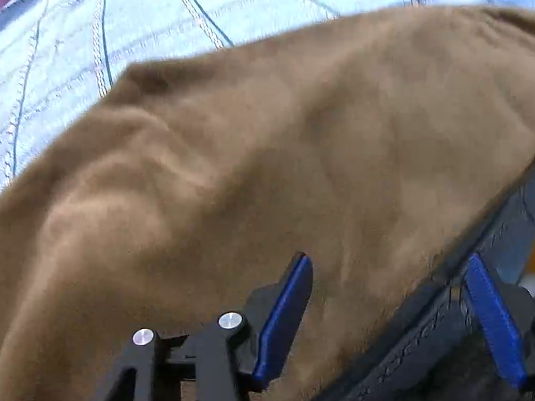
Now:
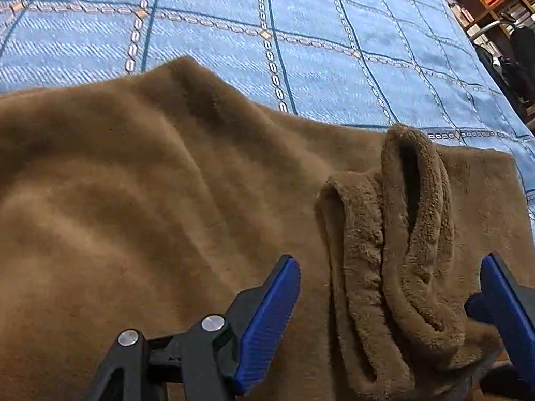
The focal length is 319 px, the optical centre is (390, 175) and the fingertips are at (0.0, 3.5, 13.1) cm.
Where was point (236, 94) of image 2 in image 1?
[173, 59]
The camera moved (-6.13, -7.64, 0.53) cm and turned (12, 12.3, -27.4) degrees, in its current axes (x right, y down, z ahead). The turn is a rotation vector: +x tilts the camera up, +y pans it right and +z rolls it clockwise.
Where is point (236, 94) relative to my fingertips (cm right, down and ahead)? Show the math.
Match in image 1: (173, 59)
Lens distortion: too large to triangulate
Estimated depth ≈ 17.2 cm
Right of the camera ≈ -9.2 cm
Down from the camera ≈ -4.9 cm
From the fingertips = (right, down, depth) - fingertips = (-9.2, -4.9, 17.2) - (0.0, 3.5, 13.1) = (-9.2, -8.4, 4.1) cm
Between the fingers? no
